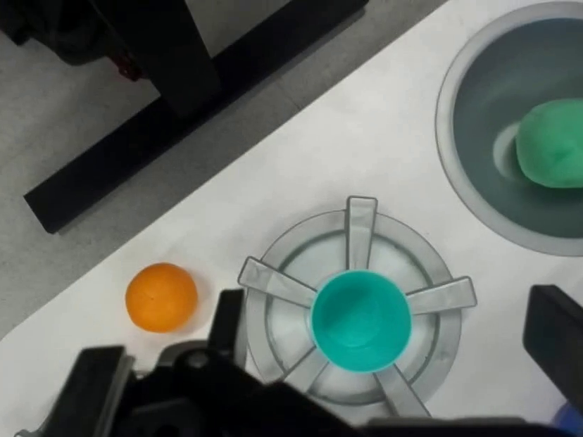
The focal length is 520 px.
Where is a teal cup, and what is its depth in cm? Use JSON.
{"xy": [360, 317], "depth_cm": 25.6}
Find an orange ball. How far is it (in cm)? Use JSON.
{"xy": [163, 296], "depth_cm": 29.9}
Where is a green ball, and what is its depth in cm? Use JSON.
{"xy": [569, 131], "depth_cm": 32.9}
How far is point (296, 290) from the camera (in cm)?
30.4
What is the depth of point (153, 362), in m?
0.329
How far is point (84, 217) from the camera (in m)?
0.811
